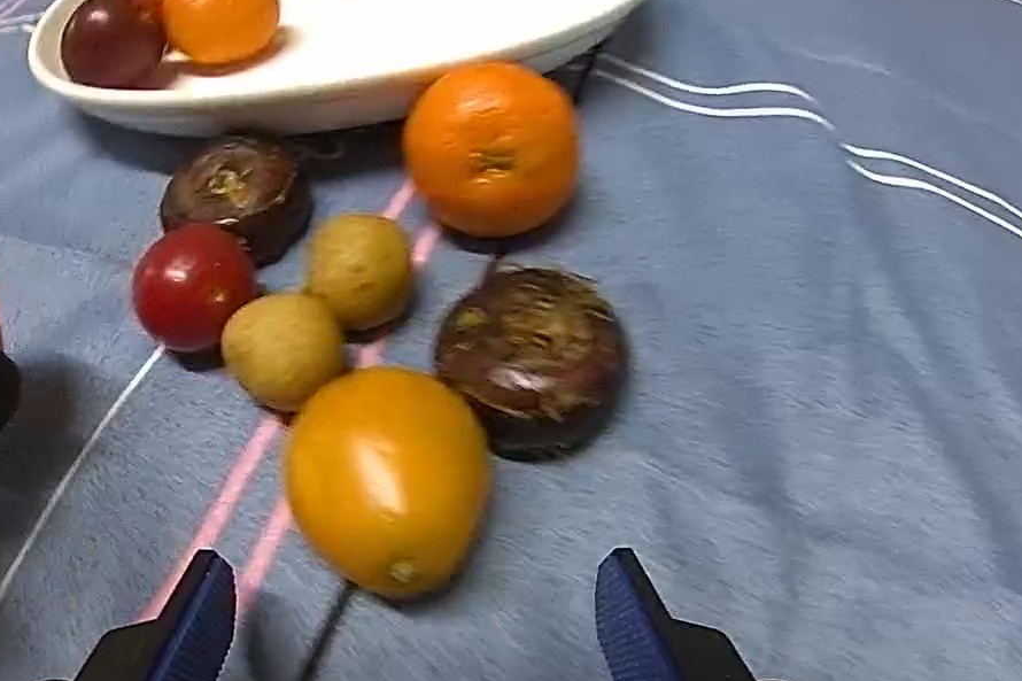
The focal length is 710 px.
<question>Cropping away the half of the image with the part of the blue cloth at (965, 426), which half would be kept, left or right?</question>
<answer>left</answer>
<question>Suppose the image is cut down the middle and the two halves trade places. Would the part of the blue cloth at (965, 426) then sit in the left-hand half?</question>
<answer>yes</answer>
